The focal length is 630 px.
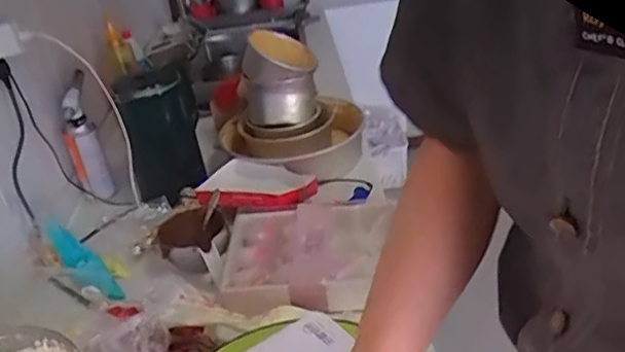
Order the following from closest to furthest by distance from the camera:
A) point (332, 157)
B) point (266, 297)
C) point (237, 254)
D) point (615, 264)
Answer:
point (615, 264) → point (266, 297) → point (237, 254) → point (332, 157)

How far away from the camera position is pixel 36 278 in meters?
1.12

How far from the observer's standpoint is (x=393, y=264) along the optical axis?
0.45 meters

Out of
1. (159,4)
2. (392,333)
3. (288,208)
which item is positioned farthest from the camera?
(159,4)

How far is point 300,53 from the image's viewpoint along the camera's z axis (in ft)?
4.58

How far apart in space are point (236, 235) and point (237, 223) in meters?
0.03

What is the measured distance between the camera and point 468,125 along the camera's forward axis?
0.46 meters

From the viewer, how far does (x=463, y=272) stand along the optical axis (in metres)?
0.47

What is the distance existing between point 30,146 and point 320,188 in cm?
53.3

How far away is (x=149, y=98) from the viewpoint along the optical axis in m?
1.19

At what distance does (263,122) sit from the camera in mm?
1371

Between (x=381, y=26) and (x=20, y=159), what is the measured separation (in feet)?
6.49

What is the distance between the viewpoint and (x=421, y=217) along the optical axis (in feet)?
1.48

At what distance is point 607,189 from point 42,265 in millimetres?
1023

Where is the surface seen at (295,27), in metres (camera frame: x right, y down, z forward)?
(-0.067, -0.590, 2.502)

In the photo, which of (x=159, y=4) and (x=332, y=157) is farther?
(x=159, y=4)

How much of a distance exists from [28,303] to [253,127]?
585 millimetres

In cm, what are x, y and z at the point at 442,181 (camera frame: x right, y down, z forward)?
(9.5, 0.4, 45.8)

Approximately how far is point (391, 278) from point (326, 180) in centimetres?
77.7

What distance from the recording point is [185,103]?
4.311ft

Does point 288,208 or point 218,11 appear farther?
point 218,11

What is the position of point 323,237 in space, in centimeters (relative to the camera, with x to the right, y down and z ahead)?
(1.8, 10.0, 102.5)

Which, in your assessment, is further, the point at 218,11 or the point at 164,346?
the point at 218,11
